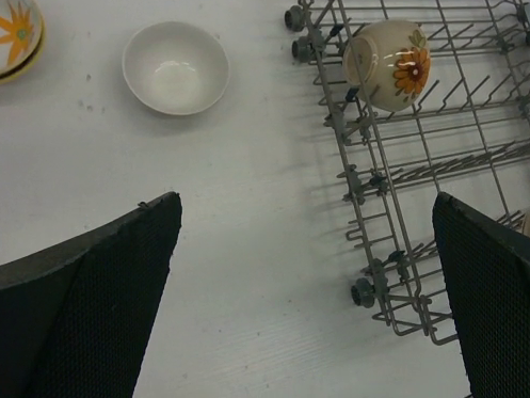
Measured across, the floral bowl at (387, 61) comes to 10.9cm.
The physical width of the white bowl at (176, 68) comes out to 11.3cm.
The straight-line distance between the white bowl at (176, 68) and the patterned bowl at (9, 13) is 17.6cm.
